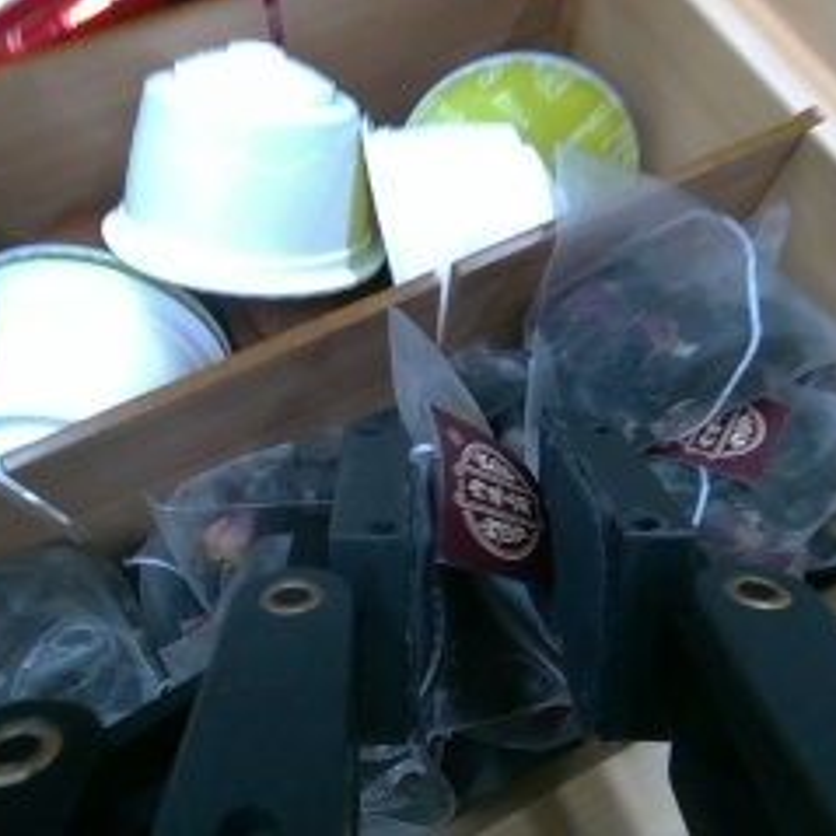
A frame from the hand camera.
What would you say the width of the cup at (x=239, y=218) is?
40mm

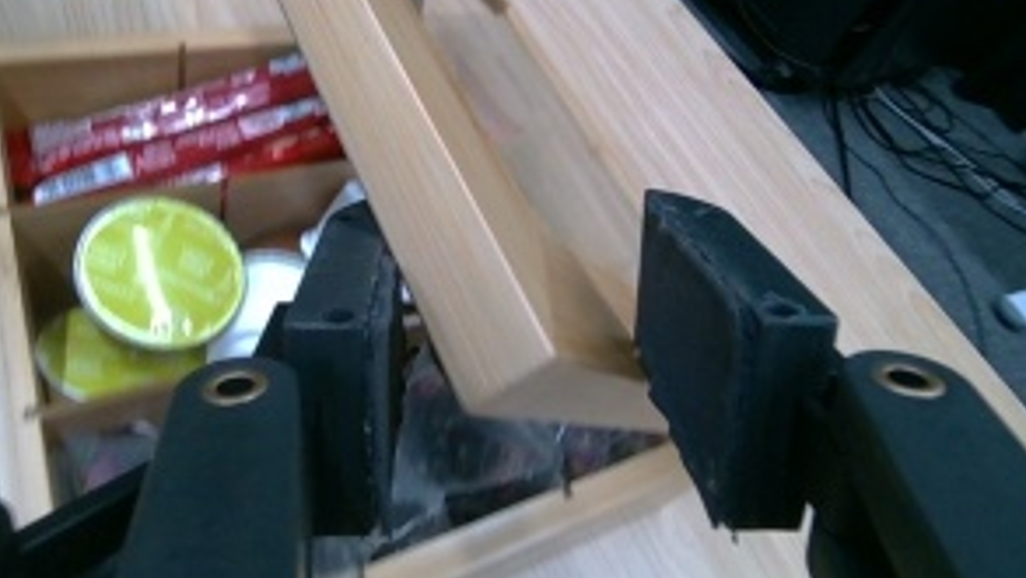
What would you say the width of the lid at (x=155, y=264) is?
52mm

